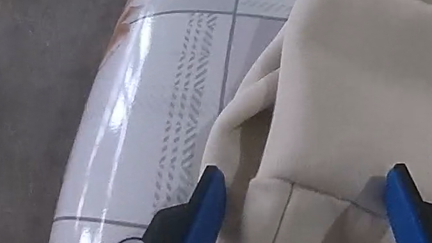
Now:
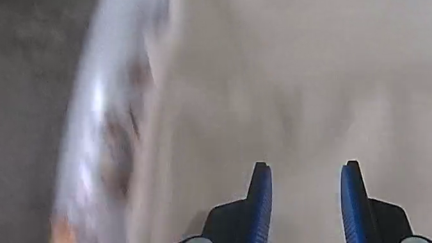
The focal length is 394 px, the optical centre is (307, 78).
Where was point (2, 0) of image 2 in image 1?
out of view
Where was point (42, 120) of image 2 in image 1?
[103, 3]
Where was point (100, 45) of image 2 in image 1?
out of view
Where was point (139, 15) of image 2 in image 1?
out of view
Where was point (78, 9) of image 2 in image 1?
out of view
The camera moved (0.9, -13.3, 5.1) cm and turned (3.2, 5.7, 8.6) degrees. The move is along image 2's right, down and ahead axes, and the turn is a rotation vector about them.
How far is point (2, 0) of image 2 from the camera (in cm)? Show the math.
In image 1: out of view, so can't triangulate
Depth ≈ 85.0 cm
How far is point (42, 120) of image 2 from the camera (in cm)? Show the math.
In image 1: (103, 3)
Lens distortion: too large to triangulate
Depth ≈ 67.8 cm
